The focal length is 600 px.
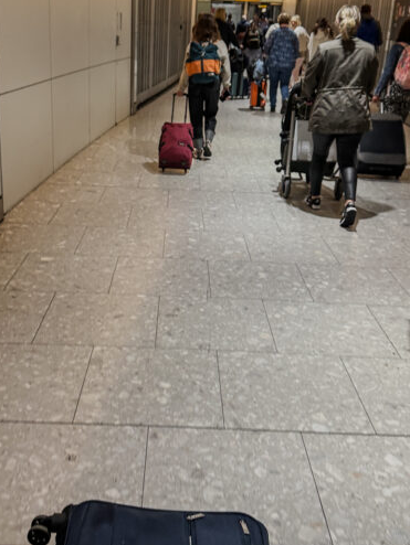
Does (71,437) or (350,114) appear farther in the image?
(350,114)

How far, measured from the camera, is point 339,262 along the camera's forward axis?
14.8 feet

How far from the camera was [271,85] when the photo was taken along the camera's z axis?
10.9 metres

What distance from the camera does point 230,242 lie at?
15.6 ft

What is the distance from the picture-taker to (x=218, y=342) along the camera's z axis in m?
3.30

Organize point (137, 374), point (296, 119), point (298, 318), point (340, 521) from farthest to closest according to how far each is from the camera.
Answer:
point (296, 119) → point (298, 318) → point (137, 374) → point (340, 521)

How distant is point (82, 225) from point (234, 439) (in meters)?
2.79

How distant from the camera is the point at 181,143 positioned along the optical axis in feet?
21.5

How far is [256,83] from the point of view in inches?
467

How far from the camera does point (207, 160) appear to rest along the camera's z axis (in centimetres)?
742

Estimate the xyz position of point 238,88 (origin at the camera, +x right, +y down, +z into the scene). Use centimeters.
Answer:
(77, -424, 1360)

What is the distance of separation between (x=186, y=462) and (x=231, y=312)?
133cm

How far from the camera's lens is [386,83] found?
7928mm

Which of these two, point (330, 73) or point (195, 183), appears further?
point (195, 183)

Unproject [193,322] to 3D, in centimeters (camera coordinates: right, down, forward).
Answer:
(-7, 28, 349)

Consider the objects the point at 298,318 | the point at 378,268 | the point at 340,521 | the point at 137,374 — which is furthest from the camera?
the point at 378,268

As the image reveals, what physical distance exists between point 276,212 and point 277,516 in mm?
3652

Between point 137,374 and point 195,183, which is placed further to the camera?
point 195,183

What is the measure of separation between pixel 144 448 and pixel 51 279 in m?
1.73

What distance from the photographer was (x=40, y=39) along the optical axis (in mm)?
5513

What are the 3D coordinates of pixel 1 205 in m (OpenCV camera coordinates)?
(-1.67, -0.55, 4.83)

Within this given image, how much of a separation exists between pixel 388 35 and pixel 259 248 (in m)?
11.5

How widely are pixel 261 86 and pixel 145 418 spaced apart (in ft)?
33.7
